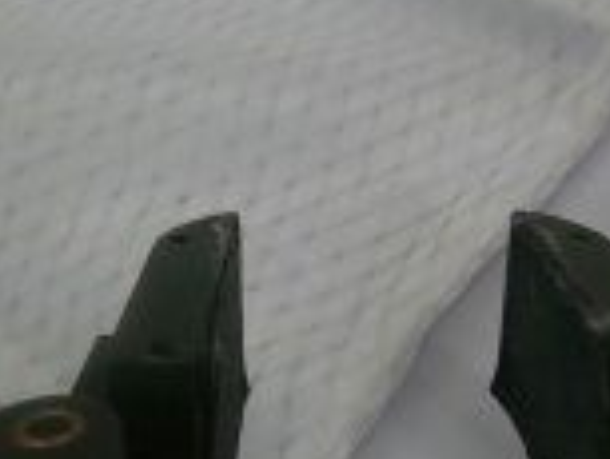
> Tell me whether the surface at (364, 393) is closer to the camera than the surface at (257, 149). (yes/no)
Yes
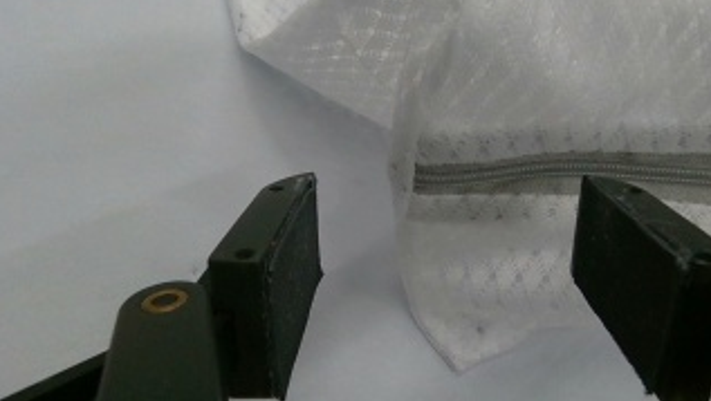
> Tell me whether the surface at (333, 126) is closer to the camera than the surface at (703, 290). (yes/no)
No
